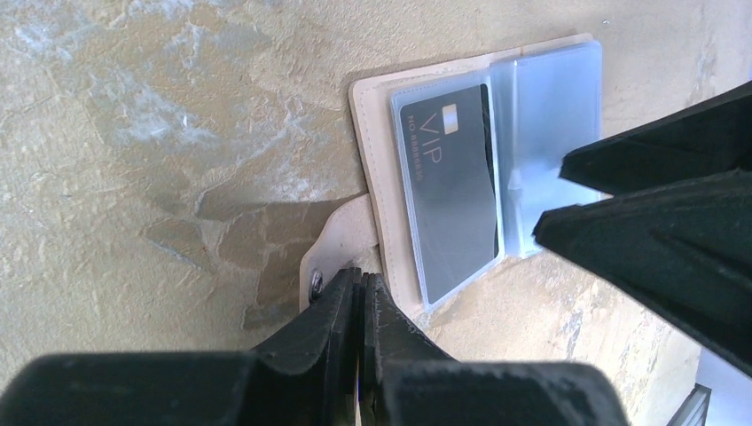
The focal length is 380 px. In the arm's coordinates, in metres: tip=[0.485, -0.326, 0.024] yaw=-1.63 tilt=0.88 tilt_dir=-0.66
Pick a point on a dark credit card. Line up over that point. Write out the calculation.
Dark credit card: at (445, 120)
Going straight down, the gripper lands at: (353, 274)
Gap right in the picture ≈ 0.039 m
Gap up in the picture ≈ 0.062 m
Picture right, in the arm's axes = (cos(yaw), sin(yaw)) = (cos(-1.63), sin(-1.63)) = (-0.059, -0.998)
Picture up, in the arm's axes = (-sin(yaw), cos(yaw)) = (0.998, -0.059)
Move = gap right * picture right + gap up * picture up = 0.039 * (-0.059, -0.998) + 0.062 * (0.998, -0.059) = (0.060, -0.043) m
New position = tip + move = (0.485, -0.326) + (0.060, -0.043) = (0.545, -0.369) m
Length of the move = sqrt(0.060^2 + (-0.043)^2) = 0.074 m
Lined up already (within 0.02 m)? 0.074 >= 0.02, so no
